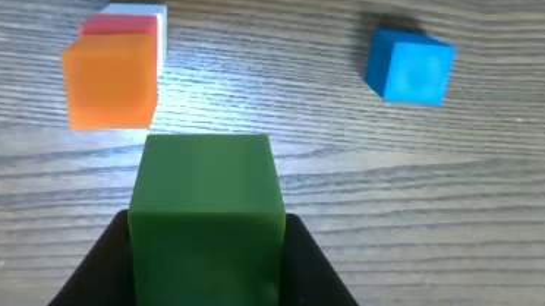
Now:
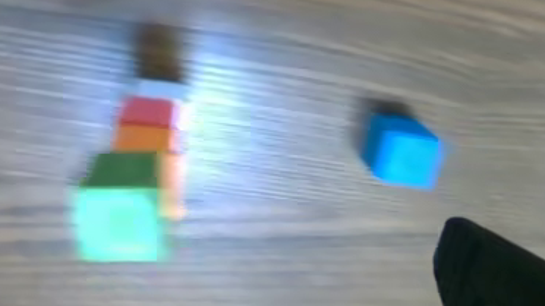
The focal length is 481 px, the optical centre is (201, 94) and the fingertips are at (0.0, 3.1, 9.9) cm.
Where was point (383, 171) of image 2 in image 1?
[388, 89]
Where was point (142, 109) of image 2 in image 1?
[118, 21]
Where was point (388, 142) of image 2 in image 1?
[393, 54]
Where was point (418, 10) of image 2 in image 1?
out of view
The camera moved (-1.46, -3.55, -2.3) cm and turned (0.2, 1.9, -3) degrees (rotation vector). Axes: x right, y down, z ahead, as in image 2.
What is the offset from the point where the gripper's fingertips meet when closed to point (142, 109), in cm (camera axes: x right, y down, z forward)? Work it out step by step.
Same point in image 1: (118, 21)
Lens distortion: small
Corrected for the turn = (118, 21) rotated by (-0.2, -1.9, 3) degrees = (105, 18)
Disparity in y = 18 - 109 = -91 px
Pixels from centre = 18 - 94 = -76 px
Depth = (focal length * move down - pixels from centre * move ahead) / disparity = (481 * (-3.55) - (-76) * (-2.3)) / (-91) = (-1707.55 - 174.8) / (-91) = -1882.35 / (-91) = 20.7 cm
Right of the camera = (x - centre x) * depth / focal length = (142 - 201) * 20.7 / 481 = -2.5 cm
Down from the camera = (y - centre y) * depth / focal length = (109 - 94) * 20.7 / 481 = 0.6 cm
Offset = (right, down, depth) - fingertips = (-2.5, 0.6, 20.7) - (0.0, 3.1, 9.9) = (-2.5, -2.5, 10.8) cm
Between the fingers? no
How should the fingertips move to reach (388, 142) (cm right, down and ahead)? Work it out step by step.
Same point in image 1: (393, 54)
Lens distortion: small
Corrected for the turn = (393, 54) rotated by (-0.2, -1.9, 3) degrees = (376, 66)
Disparity in y = 66 - 142 = -76 px
Pixels from centre = 66 - 94 = -28 px
Depth = (focal length * move down - pixels from centre * move ahead) / disparity = (481 * (-3.55) - (-28) * (-2.3)) / (-76) = (-1707.55 - 64.4) / (-76) = -1771.95 / (-76) = 23.3 cm
Right of the camera = (x - centre x) * depth / focal length = (388 - 201) * 23.3 / 481 = 9.1 cm
Down from the camera = (y - centre y) * depth / focal length = (142 - 94) * 23.3 / 481 = 2.3 cm
Offset = (right, down, depth) - fingertips = (9.1, 2.3, 23.3) - (0.0, 3.1, 9.9) = (9.1, -0.8, 13.4) cm
Between the fingers? no
